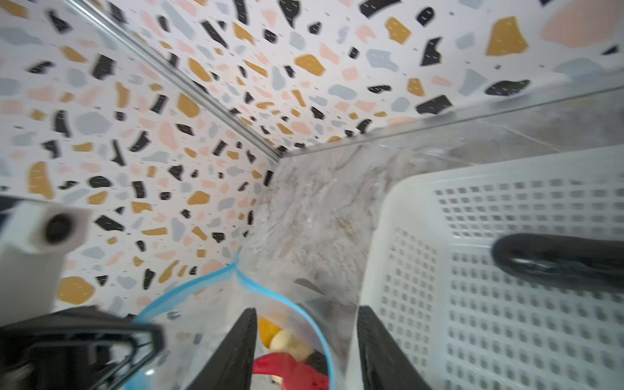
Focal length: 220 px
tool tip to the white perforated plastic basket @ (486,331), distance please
Looks like 24.3 cm.
